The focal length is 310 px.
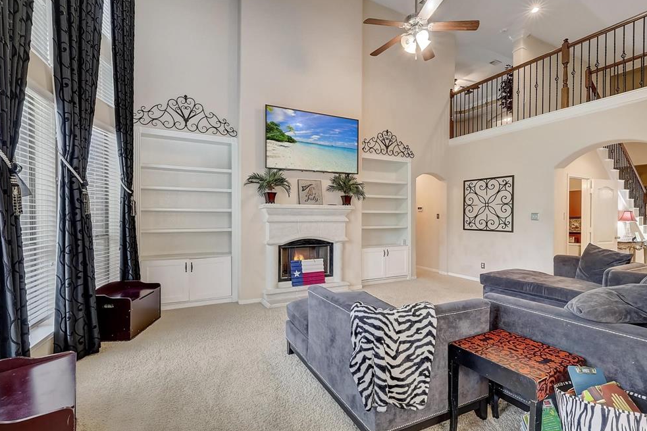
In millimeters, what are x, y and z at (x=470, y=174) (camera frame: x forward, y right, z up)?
(6115, 2947, 815)

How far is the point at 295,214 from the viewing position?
15.1 ft

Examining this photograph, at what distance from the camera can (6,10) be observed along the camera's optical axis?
71.9 inches

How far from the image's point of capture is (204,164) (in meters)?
4.64

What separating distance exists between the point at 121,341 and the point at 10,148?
1.99m

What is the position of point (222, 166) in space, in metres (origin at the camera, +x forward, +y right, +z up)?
(4.75, -1.58, 0.77)

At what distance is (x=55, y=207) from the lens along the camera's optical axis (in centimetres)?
271

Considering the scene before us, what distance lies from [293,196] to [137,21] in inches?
124

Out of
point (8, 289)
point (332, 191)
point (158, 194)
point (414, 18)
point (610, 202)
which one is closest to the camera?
point (8, 289)

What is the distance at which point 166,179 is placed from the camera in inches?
172

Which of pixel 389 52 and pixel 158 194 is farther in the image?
pixel 389 52

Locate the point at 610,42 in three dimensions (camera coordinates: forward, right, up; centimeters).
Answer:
(673, 629, 379)

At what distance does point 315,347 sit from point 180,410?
0.95 meters

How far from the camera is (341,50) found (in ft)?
16.9

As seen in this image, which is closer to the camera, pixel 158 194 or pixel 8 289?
pixel 8 289

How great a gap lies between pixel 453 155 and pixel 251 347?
5602mm

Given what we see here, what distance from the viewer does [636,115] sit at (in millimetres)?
3982

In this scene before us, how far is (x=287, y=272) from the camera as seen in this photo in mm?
4783

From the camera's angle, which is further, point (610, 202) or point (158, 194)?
point (610, 202)

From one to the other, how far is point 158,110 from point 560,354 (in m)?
4.89

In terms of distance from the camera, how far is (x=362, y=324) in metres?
1.56

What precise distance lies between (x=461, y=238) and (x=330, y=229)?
3.08 m

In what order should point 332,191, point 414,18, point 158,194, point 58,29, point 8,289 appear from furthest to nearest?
point 332,191
point 158,194
point 414,18
point 58,29
point 8,289
